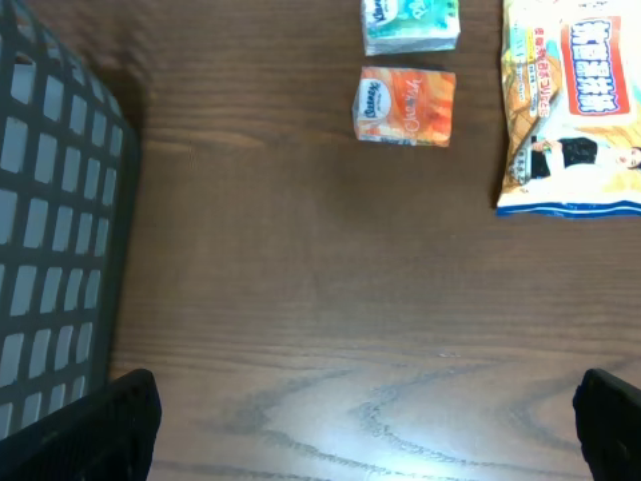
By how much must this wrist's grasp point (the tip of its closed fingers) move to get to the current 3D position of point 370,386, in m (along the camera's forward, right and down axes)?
(0.232, 0.030, 0.077)

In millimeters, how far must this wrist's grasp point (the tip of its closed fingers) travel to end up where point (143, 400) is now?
46

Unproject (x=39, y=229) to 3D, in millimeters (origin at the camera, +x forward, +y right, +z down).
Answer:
(247, -150, -6)

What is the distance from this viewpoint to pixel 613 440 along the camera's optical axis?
7.4 cm

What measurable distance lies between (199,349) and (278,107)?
204 millimetres

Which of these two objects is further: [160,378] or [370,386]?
[160,378]

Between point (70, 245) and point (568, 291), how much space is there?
13.50 inches

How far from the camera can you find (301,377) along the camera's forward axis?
335mm

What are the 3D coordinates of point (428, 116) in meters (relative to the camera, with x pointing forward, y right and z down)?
(0.316, 0.080, -0.092)

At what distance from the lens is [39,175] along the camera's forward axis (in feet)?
0.80

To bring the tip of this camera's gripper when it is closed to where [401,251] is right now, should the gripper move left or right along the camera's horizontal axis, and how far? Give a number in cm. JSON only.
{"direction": "right", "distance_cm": 5.5}

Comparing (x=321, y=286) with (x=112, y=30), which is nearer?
(x=321, y=286)

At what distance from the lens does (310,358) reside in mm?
335

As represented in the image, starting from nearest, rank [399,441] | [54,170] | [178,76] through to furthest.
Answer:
[54,170], [399,441], [178,76]

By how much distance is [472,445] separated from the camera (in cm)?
31.1

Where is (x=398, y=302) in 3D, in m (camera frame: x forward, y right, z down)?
(0.331, 0.061, 0.048)

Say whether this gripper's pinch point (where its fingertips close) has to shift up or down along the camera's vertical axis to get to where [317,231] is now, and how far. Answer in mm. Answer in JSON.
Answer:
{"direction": "up", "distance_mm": 41}

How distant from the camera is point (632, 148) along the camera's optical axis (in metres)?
0.28

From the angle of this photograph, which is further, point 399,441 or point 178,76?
point 178,76

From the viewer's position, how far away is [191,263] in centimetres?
35.8

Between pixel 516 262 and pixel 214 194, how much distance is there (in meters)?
0.24

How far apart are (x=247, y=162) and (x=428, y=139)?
0.478 ft

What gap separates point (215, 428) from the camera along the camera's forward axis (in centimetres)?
34.0

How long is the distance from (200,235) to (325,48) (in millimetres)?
185

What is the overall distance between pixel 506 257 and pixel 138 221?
11.66 inches

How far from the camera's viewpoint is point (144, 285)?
0.36 m

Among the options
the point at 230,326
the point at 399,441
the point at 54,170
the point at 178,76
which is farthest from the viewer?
the point at 178,76
